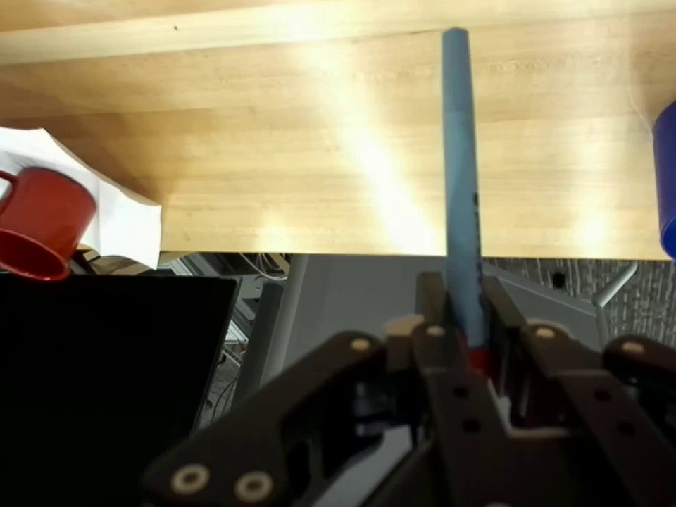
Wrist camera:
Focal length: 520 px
Question: Order the white paper sheet located at (x=129, y=225) and the spot at (x=414, y=88) by distance to the camera: which is closest?
Answer: spot at (x=414, y=88)

Question: What is the distance between the camera and the red mug located at (x=51, y=212)? In inches, please. Number only.
Answer: 20.0

Question: Is the spot at (x=466, y=168) nearer to the point the photo was taken from than the spot at (x=117, y=185)? Write 1 for yes and 0 for no.
Answer: 1

Question: What depth would a depth sensor at the camera report for the spot at (x=475, y=344)? In inches, please. Number only.
Answer: 5.7

Question: distance camera the spot at (x=562, y=53)
In inches, please. Number only.
Answer: 12.8

Question: How far away does the spot at (x=632, y=133) sit from the point where this was shot? In inches, please. Number only.
Answer: 14.3

